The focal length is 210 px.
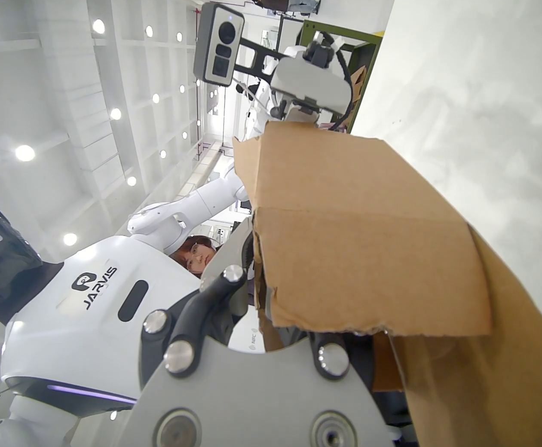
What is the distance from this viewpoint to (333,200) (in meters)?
0.078

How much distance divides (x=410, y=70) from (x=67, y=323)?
2.319 feet

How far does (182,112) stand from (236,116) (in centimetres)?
160.7

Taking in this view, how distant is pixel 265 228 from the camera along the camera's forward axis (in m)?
0.070

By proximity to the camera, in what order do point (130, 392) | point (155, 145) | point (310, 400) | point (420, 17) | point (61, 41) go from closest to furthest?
point (310, 400)
point (130, 392)
point (420, 17)
point (61, 41)
point (155, 145)

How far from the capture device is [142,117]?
447.5cm

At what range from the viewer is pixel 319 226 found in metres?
0.072

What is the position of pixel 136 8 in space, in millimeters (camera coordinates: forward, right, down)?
(3553, -2756, -4407)

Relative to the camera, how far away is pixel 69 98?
2953mm

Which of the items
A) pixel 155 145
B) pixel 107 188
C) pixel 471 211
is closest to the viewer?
pixel 471 211

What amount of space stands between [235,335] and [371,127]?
1.841ft

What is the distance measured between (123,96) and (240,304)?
5.479m

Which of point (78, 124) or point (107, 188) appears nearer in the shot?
point (78, 124)

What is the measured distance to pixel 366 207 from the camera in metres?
0.077

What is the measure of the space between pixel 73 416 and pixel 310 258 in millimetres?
465

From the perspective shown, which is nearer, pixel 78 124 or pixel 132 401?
pixel 132 401

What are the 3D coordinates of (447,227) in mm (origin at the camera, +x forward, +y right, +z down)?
(76, 67, 2)

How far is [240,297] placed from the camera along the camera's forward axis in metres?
0.083

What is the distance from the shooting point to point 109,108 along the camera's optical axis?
381.1 centimetres

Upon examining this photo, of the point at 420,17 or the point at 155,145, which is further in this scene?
the point at 155,145

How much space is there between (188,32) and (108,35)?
2.743 meters

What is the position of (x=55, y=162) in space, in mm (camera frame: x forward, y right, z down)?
(3100, -3639, -1025)

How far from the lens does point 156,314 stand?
0.070m
